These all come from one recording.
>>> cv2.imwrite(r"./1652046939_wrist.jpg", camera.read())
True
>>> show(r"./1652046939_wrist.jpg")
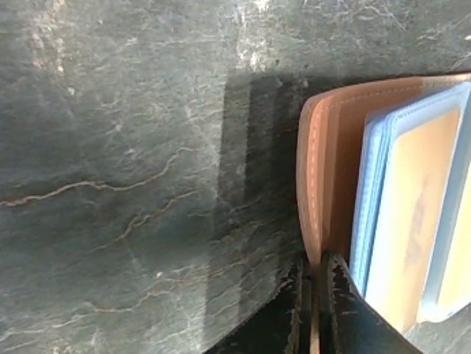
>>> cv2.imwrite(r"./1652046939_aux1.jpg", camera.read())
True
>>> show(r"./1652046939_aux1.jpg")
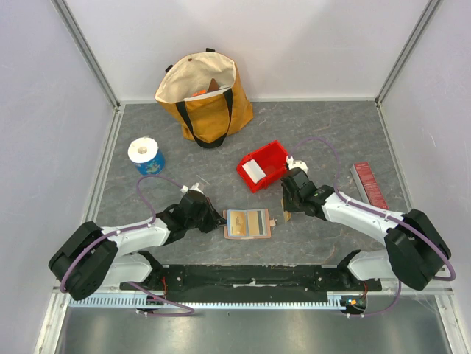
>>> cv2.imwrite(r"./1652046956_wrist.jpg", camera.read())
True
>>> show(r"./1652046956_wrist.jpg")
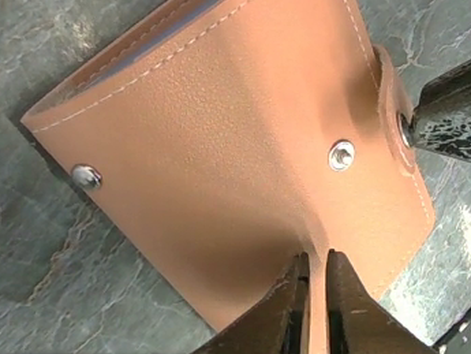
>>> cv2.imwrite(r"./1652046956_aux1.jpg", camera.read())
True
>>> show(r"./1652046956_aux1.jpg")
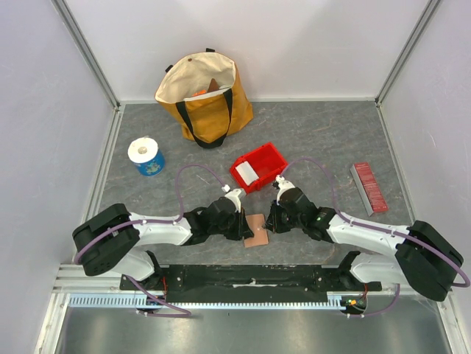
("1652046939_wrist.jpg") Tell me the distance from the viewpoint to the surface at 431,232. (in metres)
~0.177 metres
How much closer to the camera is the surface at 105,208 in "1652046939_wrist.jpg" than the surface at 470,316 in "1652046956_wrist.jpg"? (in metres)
0.101 metres
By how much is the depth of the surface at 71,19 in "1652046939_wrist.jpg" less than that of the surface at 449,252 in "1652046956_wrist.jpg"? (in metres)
0.102 metres
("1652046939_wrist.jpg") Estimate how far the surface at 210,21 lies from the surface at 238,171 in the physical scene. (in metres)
~0.038 metres
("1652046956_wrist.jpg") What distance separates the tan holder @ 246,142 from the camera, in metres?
~0.129 metres
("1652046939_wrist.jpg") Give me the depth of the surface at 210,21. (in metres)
~0.119 metres
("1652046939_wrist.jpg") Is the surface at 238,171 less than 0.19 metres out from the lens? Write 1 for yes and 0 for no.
1
